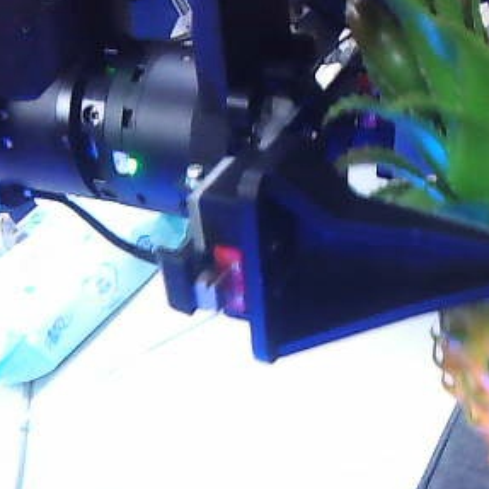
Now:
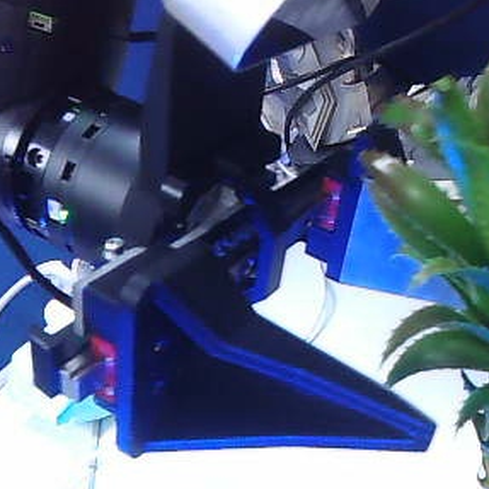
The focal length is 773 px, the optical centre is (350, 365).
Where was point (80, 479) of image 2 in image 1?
[14, 441]
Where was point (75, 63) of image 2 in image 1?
moved
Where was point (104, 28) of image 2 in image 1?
moved
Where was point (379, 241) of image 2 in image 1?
hidden
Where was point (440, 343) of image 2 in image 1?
moved
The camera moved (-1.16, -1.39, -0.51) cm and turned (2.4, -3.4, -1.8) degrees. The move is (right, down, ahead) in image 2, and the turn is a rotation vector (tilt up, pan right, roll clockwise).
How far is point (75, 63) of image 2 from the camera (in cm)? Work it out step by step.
Match in image 1: it moved, so can't triangulate
Depth by eye ≈ 24.6 cm
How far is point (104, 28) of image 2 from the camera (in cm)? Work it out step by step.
Match in image 1: it moved, so can't triangulate
Depth by eye ≈ 24.7 cm
